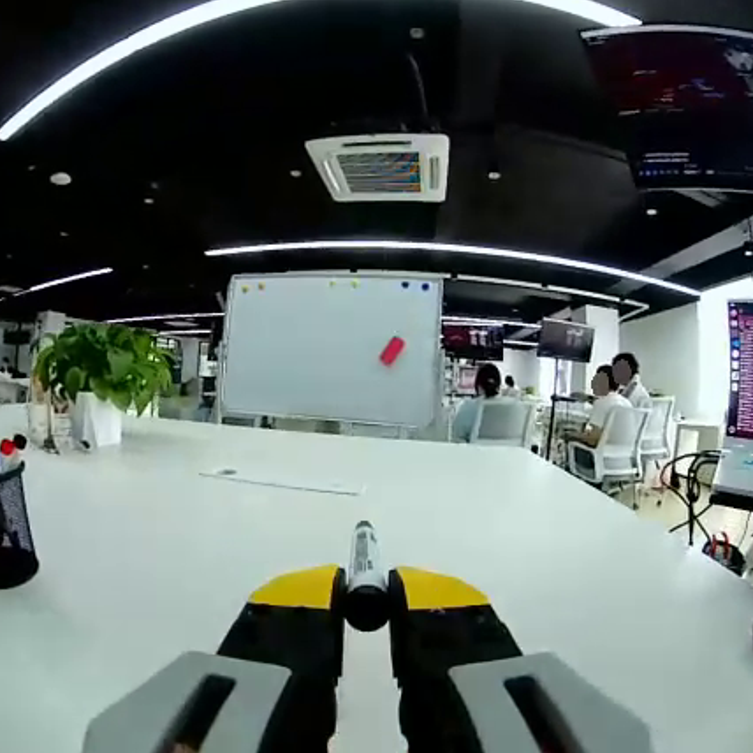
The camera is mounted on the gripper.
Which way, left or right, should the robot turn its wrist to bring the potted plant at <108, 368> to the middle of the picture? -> left
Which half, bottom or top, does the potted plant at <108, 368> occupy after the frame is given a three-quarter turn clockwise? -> bottom
